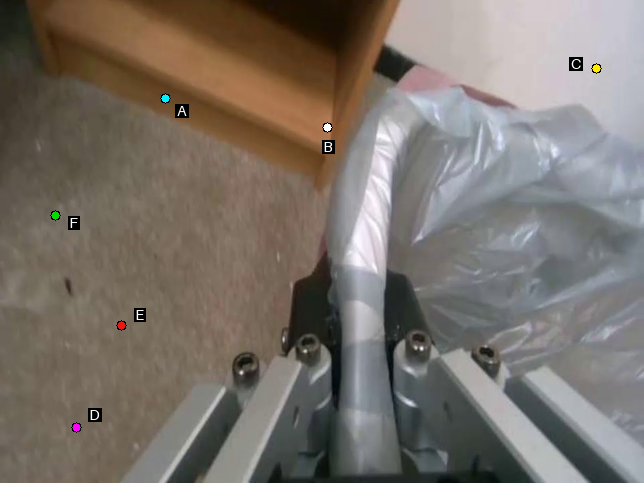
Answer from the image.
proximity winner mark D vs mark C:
mark D
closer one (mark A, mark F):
mark F
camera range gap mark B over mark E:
149 mm
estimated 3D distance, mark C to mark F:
1017 mm
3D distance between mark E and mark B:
345 mm
